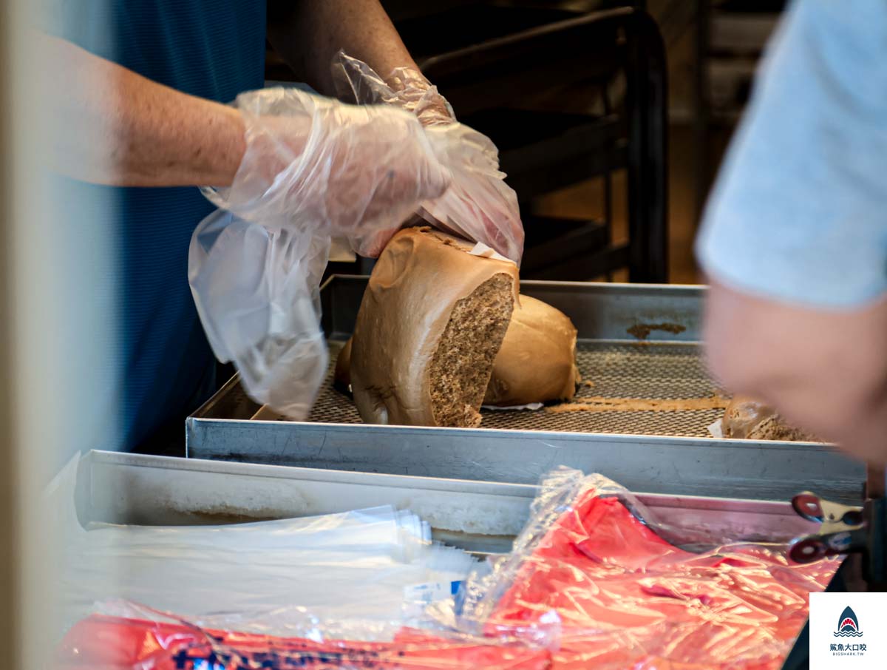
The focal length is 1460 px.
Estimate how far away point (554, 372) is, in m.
1.356
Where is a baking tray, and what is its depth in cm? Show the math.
Pixel: (341, 493)
Endpoints: (75, 488), (815, 525)
Span in pixels = √((815 - 75)² + (525 - 488)²) = 741 px
Actual span ≈ 55.1 cm
Distance = focal length · actual span / span in pixels = 1460 · 55.1 / 741 = 108.6 cm
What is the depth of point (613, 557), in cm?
102.7
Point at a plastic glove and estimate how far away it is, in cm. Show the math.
Pixel: (297, 229)
Endpoints: (241, 381), (355, 106)
Span in pixels = √((355 - 241)² + (381 - 106)²) = 298 px
Actual span ≈ 22.6 cm
Distance = focal length · actual span / span in pixels = 1460 · 22.6 / 298 = 110.7 cm
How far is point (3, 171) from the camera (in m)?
0.770
